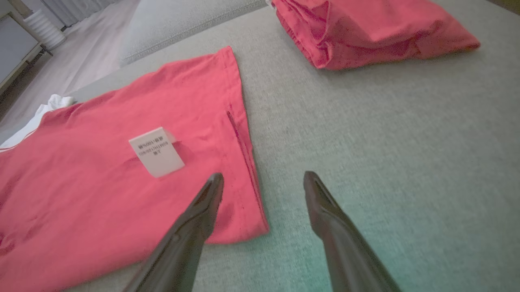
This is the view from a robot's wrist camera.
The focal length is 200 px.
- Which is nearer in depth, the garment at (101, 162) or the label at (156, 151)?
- The label
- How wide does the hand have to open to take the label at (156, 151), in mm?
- About 27 mm
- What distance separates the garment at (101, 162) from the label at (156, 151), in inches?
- About 3.6 in
